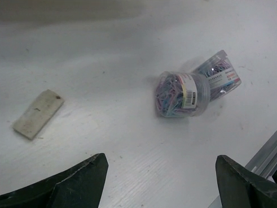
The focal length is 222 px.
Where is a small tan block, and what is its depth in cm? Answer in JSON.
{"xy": [38, 113], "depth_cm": 22.8}
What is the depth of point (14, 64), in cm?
23.4
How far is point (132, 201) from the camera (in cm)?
27.1
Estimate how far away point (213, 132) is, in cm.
35.3
